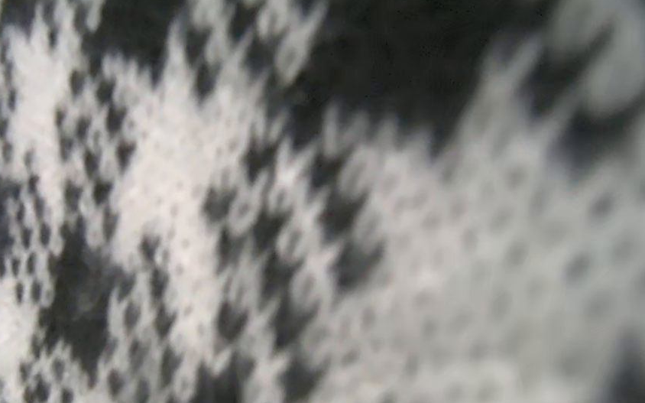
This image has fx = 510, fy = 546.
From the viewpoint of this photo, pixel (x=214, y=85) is 7.1 centimeters away.
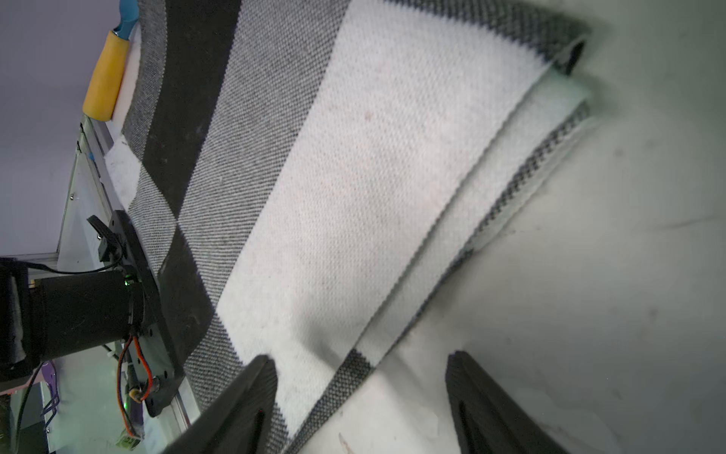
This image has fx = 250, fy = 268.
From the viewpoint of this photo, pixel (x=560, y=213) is 8.1 centimeters away.
